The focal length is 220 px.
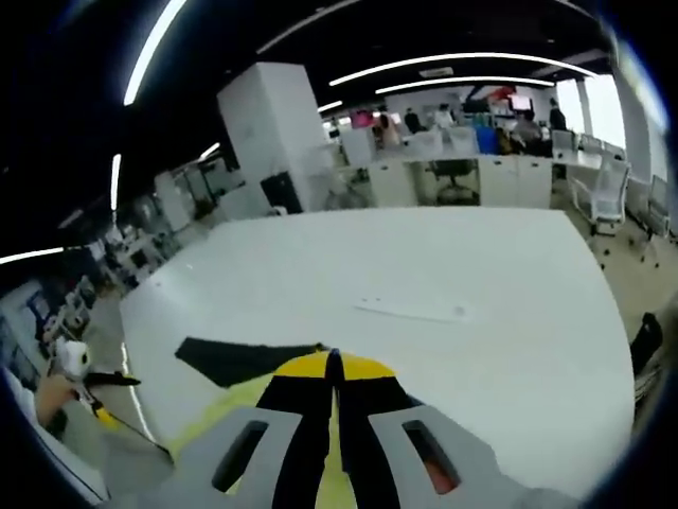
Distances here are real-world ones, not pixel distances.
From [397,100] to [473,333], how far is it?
761.9 centimetres

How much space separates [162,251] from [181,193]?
71.14 inches

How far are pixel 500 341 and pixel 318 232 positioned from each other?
0.829 m

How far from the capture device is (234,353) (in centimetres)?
49.3

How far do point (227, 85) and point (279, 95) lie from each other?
3.245ft

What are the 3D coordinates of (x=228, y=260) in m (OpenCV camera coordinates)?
(-0.539, 0.026, 1.049)

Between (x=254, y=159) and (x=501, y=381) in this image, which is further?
(x=254, y=159)

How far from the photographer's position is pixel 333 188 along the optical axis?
3187 millimetres

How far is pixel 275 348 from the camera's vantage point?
0.482m

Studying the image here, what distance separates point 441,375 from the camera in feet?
1.044

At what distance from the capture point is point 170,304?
820 mm

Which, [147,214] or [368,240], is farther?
[147,214]

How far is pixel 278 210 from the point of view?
208.2 centimetres

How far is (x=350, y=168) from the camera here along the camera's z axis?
7.957ft

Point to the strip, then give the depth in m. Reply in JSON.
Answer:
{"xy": [408, 310], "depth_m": 0.478}

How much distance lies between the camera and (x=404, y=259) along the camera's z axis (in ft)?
2.123

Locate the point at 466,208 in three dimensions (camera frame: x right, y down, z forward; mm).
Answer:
(547, -195, 808)

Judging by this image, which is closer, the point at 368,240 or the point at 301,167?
the point at 368,240
